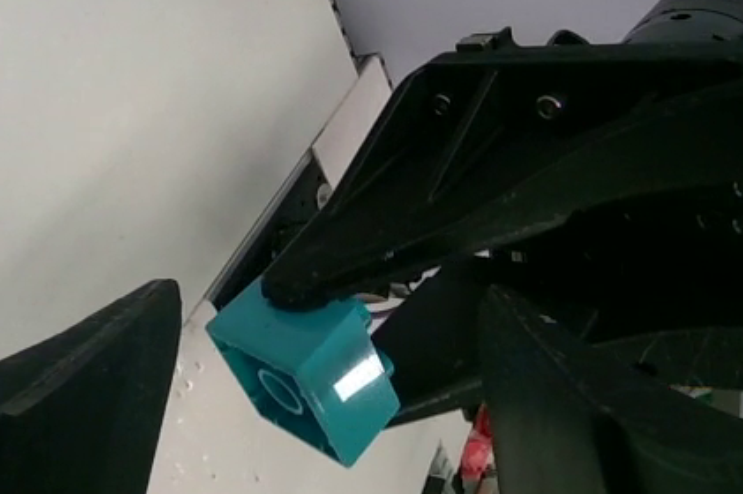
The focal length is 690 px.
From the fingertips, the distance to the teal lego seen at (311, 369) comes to 2 cm.
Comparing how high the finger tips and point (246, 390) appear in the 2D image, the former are higher.
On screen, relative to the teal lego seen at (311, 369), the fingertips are higher.
